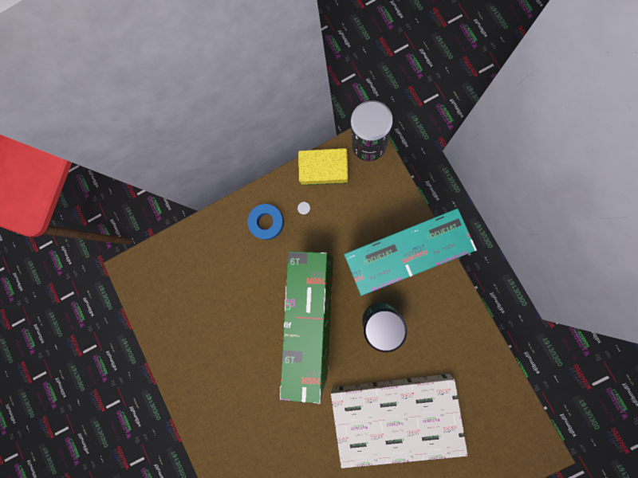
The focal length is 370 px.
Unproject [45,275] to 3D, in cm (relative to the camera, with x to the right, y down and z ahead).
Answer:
(-115.8, 15.3, 158.4)

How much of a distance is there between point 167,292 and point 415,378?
0.495m

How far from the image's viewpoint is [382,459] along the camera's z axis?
2.065 feet

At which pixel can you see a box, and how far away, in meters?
(410,252), 0.498 meters

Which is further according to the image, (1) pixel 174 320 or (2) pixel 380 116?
(1) pixel 174 320

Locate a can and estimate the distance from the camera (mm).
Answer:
[370,130], 595 mm

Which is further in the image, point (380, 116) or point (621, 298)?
point (621, 298)

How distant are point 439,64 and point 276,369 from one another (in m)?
1.356

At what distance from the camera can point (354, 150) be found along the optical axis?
0.693 m

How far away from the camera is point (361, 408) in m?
0.640

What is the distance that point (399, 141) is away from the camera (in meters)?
1.485

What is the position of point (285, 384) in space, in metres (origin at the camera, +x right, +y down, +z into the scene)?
(-0.048, 0.212, 0.546)

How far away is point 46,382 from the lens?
5.057ft

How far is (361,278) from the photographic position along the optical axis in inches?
19.74

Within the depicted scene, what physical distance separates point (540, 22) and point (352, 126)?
432mm

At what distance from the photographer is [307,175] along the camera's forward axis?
2.262 ft

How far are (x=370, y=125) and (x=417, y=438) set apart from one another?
52.2 cm

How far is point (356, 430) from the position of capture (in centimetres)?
63.8

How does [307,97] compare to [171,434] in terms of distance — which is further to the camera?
[171,434]
